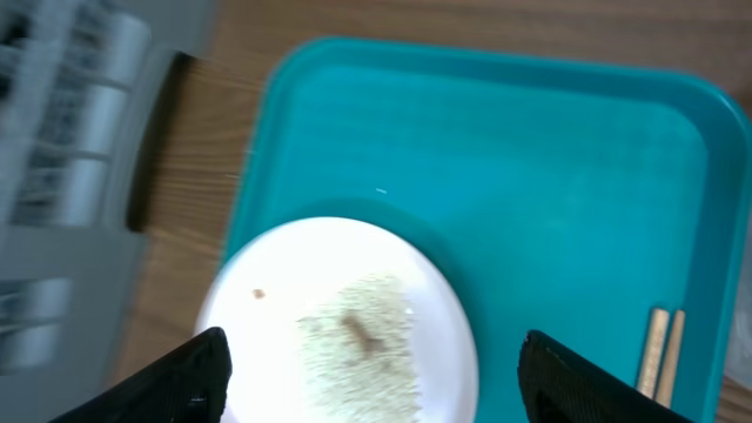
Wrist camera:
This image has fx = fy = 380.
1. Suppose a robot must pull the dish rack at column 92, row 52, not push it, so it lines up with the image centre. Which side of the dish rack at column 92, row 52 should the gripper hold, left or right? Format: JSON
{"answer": "right"}
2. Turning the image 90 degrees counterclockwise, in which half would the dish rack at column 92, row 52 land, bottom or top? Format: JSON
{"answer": "bottom"}
